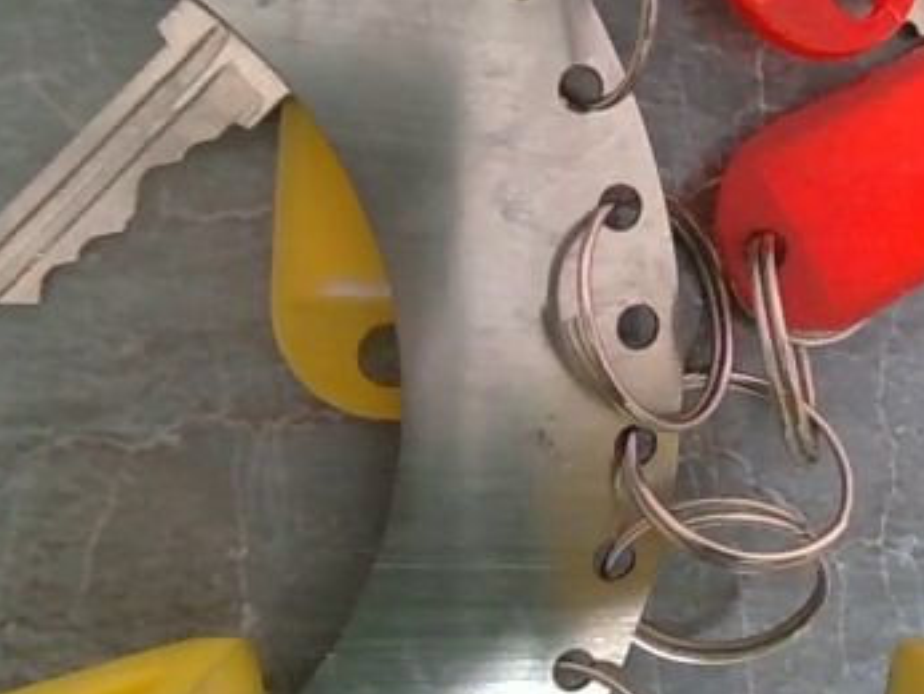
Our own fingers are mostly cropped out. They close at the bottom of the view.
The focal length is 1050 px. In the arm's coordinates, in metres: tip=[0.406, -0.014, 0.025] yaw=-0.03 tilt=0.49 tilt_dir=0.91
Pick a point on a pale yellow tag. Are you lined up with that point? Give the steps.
Pale yellow tag: at (337, 297)
Spot straight below the gripper: (538, 639)
Error right in the picture ~ -0.019 m
Error up in the picture ~ 0.035 m
Picture right, in the arm's axes = (cos(yaw), sin(yaw)) = (cos(-0.03), sin(-0.03)) = (1.000, -0.030)
Picture up, in the arm's axes = (-sin(yaw), cos(yaw)) = (0.030, 1.000)
Move = error right * picture right + error up * picture up = -0.019 * (1.000, -0.030) + 0.035 * (0.030, 1.000) = (-0.018, 0.036) m
Target = tip + move = (0.406, -0.014) + (-0.018, 0.036) = (0.388, 0.022) m
Length of the move = sqrt((-0.018)**2 + 0.036**2) = 0.040 m
Lined up (within 0.02 m)? 0.040 >= 0.02, so no
